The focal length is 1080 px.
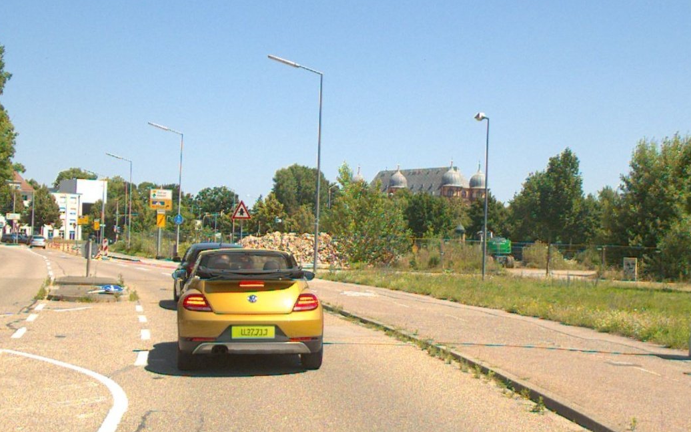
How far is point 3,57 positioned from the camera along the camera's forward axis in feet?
189

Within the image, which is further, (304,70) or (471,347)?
(304,70)

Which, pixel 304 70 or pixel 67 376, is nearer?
pixel 67 376

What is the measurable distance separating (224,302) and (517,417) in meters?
3.88

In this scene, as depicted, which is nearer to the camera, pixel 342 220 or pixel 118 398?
pixel 118 398

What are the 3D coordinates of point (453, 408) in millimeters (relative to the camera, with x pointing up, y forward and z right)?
(-1764, 10349, 1042)

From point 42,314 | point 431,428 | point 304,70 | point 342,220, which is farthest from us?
point 342,220

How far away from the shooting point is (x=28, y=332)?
1756cm

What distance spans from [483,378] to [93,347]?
6.03m

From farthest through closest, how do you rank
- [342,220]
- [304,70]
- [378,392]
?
[342,220], [304,70], [378,392]

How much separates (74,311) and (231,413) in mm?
13204

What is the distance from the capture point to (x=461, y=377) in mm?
12755

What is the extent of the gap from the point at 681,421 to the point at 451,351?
19.7 feet

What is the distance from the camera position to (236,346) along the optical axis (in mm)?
12049

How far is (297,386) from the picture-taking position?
11824 mm

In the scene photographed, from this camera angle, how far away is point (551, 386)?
11.5m

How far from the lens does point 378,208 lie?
227 feet

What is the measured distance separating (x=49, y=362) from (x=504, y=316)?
472 inches

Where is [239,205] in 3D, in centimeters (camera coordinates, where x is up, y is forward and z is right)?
(38, 4381, -434)

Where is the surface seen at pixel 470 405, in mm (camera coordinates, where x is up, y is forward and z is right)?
(-1766, 10528, 1226)

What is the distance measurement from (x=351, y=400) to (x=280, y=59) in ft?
118

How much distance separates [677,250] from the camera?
214ft

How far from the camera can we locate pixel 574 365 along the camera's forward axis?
13640 millimetres
